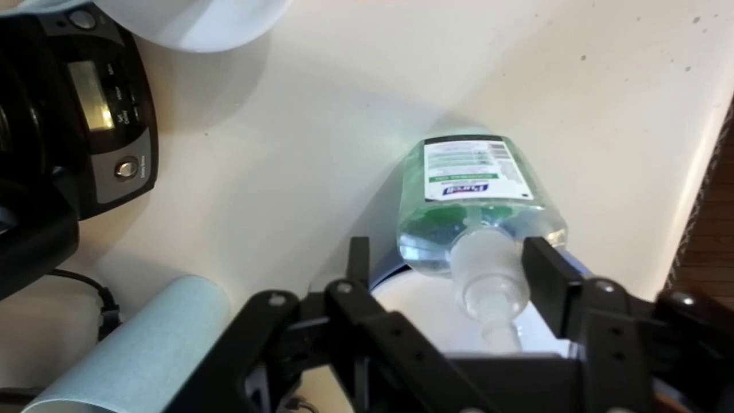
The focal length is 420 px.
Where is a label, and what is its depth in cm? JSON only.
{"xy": [472, 171], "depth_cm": 20.7}
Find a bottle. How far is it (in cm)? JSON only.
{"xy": [475, 202], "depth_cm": 17.9}
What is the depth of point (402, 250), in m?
0.20
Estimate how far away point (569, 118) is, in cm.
25.4
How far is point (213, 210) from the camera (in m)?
0.30
